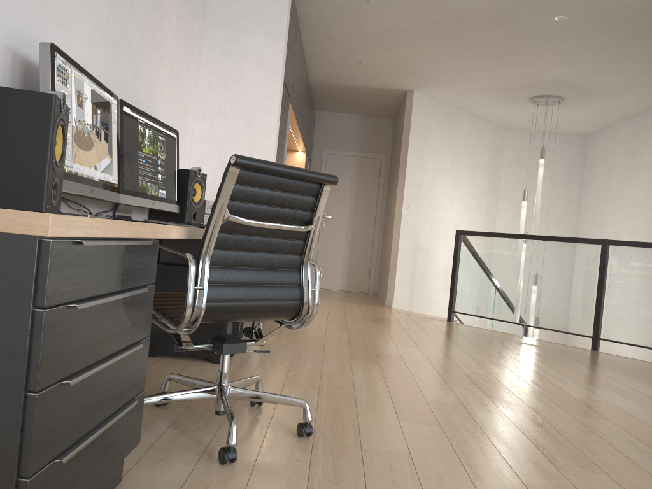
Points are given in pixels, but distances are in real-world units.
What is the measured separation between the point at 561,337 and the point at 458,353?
5.03 meters

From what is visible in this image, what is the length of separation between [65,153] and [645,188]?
22.3 ft

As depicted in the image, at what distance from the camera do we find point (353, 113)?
854 cm

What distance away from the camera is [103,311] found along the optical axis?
127 centimetres

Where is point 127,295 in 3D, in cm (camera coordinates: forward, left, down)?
(138, 48, 13)

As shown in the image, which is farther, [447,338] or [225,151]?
[447,338]

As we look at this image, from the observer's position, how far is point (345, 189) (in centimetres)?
858

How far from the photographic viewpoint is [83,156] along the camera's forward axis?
6.66ft

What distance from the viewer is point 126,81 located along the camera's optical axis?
2.77m

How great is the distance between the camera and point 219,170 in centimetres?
402

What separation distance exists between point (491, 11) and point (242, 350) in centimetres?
368

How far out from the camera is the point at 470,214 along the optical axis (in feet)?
26.4

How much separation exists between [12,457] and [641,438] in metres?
2.55

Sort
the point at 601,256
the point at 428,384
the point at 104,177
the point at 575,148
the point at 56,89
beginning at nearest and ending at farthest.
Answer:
the point at 56,89
the point at 104,177
the point at 428,384
the point at 601,256
the point at 575,148

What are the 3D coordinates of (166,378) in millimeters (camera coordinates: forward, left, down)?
(2311, 653, 548)

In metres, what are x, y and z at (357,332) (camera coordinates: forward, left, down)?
(4.77, -0.27, 0.75)

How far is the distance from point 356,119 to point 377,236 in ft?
5.93

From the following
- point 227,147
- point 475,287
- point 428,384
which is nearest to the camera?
point 428,384

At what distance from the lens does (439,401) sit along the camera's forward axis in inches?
112

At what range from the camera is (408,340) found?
4.60 meters

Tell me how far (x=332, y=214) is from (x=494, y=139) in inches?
104

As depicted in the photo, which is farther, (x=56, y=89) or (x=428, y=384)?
(x=428, y=384)

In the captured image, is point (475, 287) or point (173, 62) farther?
point (475, 287)
